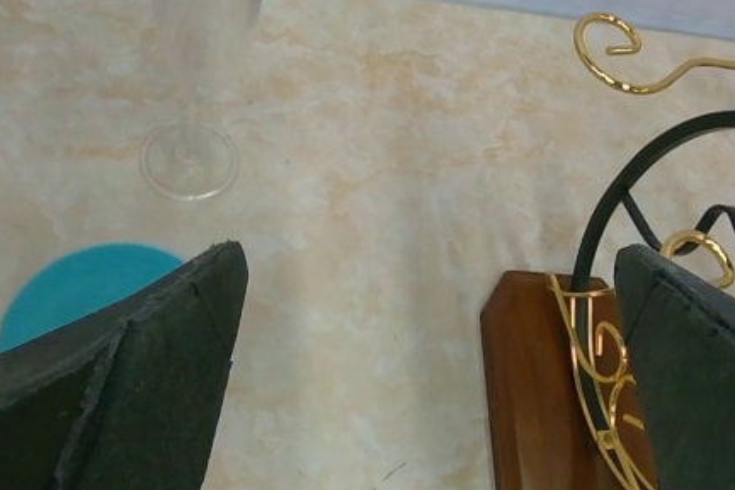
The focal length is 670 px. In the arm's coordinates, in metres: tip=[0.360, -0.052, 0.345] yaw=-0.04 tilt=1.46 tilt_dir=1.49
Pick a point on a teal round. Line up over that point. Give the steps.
Teal round: pixel (91, 278)
Spot straight below the gripper: (268, 481)
Error right in the image ≈ -0.110 m
Error up in the image ≈ 0.071 m
Image right, in the arm's axes = (cos(yaw), sin(yaw)) = (cos(-0.04), sin(-0.04)) = (0.999, -0.040)
Image up, in the arm's axes = (-sin(yaw), cos(yaw)) = (0.040, 0.999)
Move = error right × image right + error up × image up = -0.110 × (0.999, -0.040) + 0.071 × (0.040, 0.999) = (-0.107, 0.075) m
Goal = tip + move = (0.360, -0.052) + (-0.107, 0.075) = (0.253, 0.023) m
Length of the move = √((-0.107)² + 0.075²) = 0.131 m
Lined up to begin with (within 0.02 m)? 0.131 ≥ 0.02, so no
